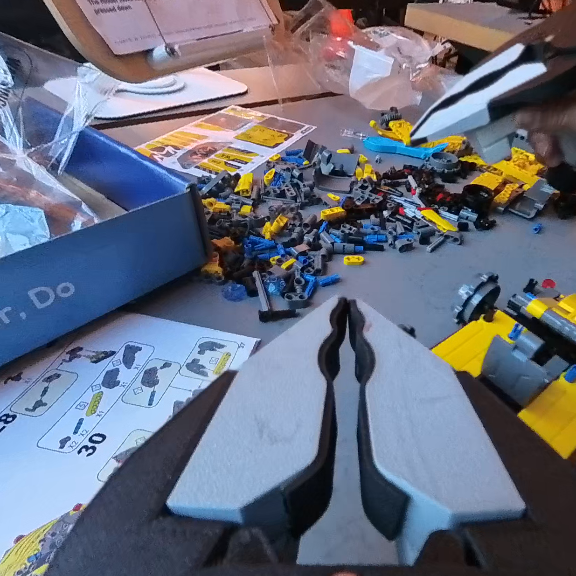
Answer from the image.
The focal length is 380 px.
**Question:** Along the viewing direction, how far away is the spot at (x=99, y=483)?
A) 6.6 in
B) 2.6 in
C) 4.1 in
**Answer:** A

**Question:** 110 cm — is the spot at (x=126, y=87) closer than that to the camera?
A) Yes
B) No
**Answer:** A

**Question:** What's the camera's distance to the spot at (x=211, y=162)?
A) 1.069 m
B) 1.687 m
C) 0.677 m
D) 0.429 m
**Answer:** D

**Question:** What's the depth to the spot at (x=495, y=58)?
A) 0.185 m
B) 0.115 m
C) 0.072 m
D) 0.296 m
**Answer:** D

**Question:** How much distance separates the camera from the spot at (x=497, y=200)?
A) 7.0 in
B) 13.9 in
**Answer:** B

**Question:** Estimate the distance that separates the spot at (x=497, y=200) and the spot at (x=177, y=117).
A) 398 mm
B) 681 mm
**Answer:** A

